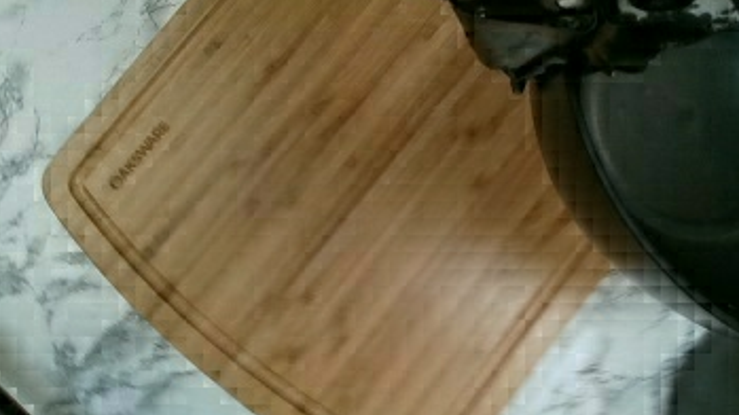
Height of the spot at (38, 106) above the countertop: 0 mm.
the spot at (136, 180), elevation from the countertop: 19 mm.
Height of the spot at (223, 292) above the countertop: 18 mm.
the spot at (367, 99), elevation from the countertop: 15 mm.
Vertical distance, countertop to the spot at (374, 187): 16 mm.
